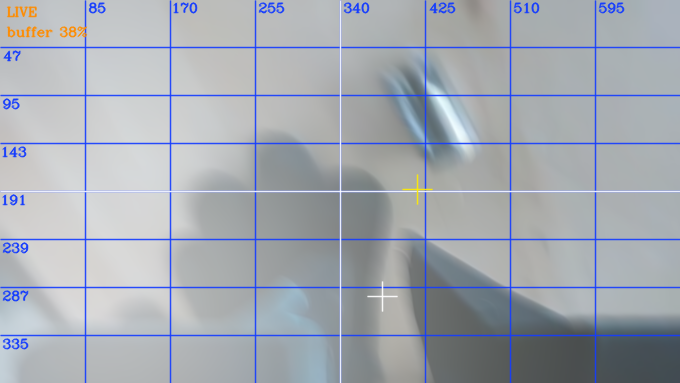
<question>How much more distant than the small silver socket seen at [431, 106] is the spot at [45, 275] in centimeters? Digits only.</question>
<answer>7.6</answer>
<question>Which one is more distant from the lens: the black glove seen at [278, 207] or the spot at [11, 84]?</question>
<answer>spot at [11, 84]</answer>
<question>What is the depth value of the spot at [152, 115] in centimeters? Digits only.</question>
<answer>12.4</answer>
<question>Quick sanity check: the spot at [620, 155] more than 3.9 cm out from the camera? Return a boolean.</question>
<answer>true</answer>
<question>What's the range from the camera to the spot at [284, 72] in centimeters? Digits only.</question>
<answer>10.8</answer>
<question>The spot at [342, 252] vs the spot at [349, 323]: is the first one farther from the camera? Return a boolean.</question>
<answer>false</answer>
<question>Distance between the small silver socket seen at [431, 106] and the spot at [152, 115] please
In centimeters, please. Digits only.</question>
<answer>9.8</answer>
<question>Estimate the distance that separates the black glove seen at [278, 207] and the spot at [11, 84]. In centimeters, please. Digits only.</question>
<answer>12.1</answer>
